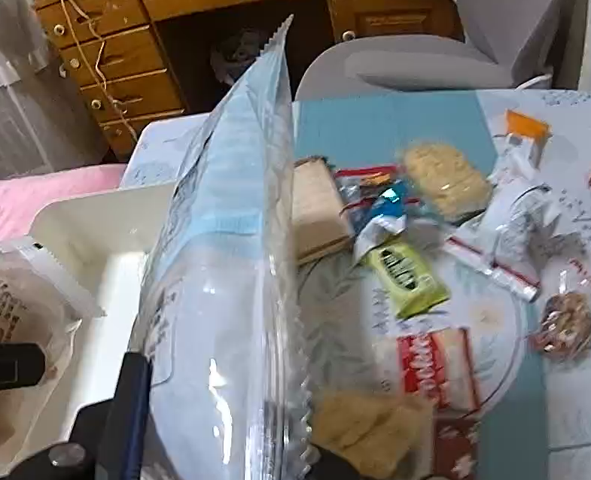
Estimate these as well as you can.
Depth of the red-and-white packet at (436,364) from the viewer? Reply in plain English.
Answer: Roughly 326 mm from the viewpoint.
Give the pixel coordinates of the large pale blue snack bag.
Answer: (223,299)
Tell me the distance from the camera to the surface at (268,469). Reply in plain English.
Answer: Estimated at 78 mm.
The green packet: more than 200 mm from the lens or not? Return a boolean.
Answer: true
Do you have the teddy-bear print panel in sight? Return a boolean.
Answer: false
Camera distance of the surface at (123,323)? Reply in plain English.
Answer: About 402 mm.
Let me check the distance from the cracker pack at (442,174) to the surface at (191,61). Reply in plain English.
Answer: I'd say 1218 mm.
